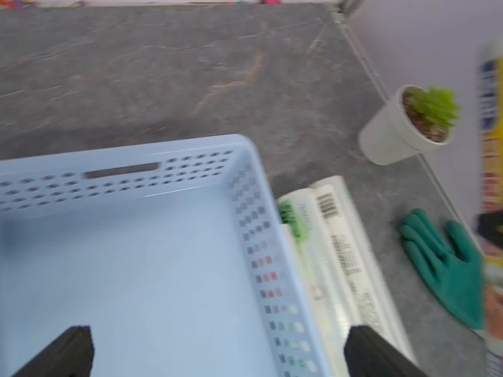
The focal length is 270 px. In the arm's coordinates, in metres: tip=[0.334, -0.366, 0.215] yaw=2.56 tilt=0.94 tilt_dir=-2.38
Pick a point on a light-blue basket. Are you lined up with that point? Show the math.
Light-blue basket: pixel (134, 240)
Where the gripper would land, going straight down: (154, 327)
Error right in the image ≈ -0.027 m
Error up in the image ≈ 0.079 m
Image right, in the arm's axes = (cos(yaw), sin(yaw)) = (cos(2.56), sin(2.56)) = (-0.836, 0.549)
Image up, in the arm's axes = (-sin(yaw), cos(yaw)) = (-0.549, -0.836)
Move = error right × image right + error up × image up = -0.027 × (-0.836, 0.549) + 0.079 × (-0.549, -0.836) = (-0.021, -0.081) m
Goal = tip + move = (0.334, -0.366) + (-0.021, -0.081) = (0.313, -0.447) m
Length of the move = √((-0.021)² + (-0.081)²) = 0.084 m
Lined up (within 0.02 m)? 0.084 ≥ 0.02, so no
